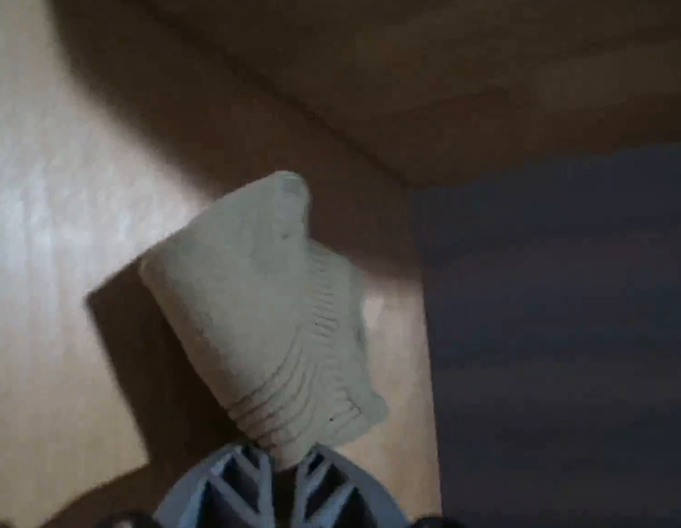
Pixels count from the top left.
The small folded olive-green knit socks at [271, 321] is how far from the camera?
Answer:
11.2 cm
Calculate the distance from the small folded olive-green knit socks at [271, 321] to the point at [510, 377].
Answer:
82.2 cm
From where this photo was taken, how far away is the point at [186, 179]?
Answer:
14.4 cm
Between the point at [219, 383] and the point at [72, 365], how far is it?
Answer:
3.6 cm
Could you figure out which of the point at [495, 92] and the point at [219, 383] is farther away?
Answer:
the point at [495, 92]
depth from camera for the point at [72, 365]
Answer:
9.6 cm
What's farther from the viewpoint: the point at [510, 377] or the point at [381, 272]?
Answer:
the point at [510, 377]
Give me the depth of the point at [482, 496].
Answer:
83.9 cm
